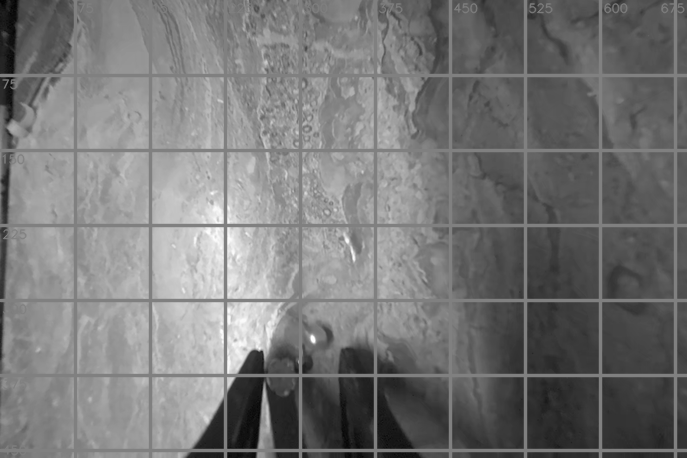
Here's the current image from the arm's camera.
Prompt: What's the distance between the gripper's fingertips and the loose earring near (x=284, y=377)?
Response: ~0.010 m

